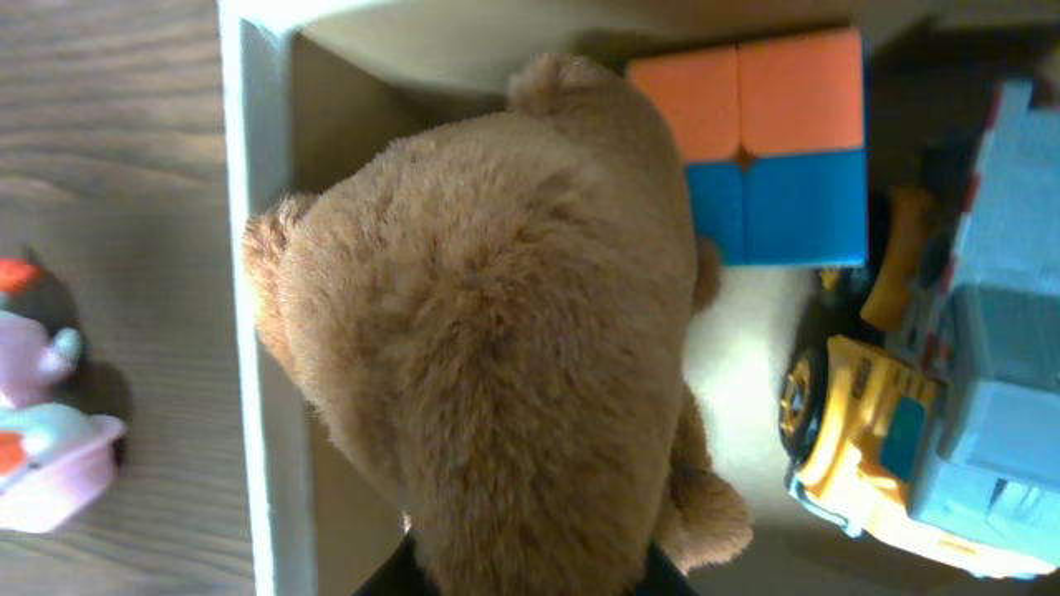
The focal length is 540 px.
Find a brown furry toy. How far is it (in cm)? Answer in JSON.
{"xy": [484, 283], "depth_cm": 6.5}
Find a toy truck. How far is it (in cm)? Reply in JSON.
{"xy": [921, 414], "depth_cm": 11.0}
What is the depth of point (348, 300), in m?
0.071
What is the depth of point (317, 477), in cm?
10.9
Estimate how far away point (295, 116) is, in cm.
10.5
